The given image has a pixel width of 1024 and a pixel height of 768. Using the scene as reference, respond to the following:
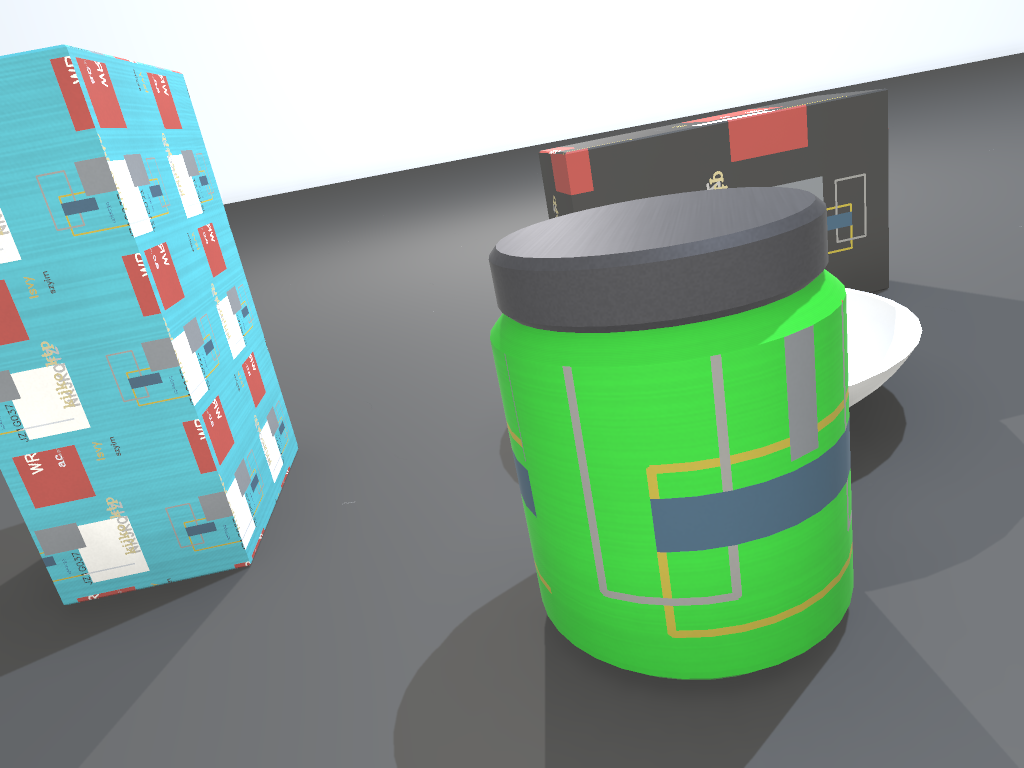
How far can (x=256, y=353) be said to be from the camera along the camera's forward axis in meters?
0.305

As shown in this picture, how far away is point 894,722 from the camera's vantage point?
14.6cm

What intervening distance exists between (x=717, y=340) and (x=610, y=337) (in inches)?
0.77

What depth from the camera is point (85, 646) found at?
0.727ft

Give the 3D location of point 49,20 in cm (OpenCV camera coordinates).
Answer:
(-176.1, -138.4, 279.3)

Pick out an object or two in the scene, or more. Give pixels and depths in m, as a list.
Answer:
- box [126, 333]: 0.219 m

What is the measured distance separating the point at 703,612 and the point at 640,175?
259 millimetres

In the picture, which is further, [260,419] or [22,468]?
[260,419]

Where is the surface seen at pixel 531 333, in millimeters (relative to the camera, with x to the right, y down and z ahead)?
(4, -10, 152)

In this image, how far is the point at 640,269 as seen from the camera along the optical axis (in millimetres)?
131

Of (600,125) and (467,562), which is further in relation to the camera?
(600,125)

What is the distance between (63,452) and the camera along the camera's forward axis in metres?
0.228

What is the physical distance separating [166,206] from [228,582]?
0.125 m

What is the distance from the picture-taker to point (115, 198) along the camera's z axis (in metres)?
0.206

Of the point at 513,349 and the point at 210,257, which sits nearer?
the point at 513,349

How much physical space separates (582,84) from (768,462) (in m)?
2.969

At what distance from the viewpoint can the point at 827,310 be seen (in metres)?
0.142

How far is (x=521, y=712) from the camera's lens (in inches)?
6.54
